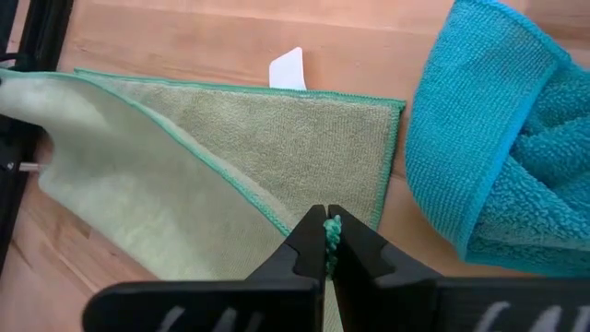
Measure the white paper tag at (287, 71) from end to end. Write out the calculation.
Real span ~ 2.8 cm
Edge pixels: (287, 53), (287, 88)
Span in the image = 88 - 53 = 35 px
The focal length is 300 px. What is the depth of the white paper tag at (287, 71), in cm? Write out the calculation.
Depth = focal length * real span / span in the image = 300 * 2.8 / 35 = 24.0 cm
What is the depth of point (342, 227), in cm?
8.5
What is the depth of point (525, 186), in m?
0.121
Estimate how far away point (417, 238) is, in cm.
17.8
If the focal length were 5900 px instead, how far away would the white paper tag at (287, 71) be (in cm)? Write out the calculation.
Depth = focal length * real span / span in the image = 5900 * 2.8 / 35 = 472.0 cm
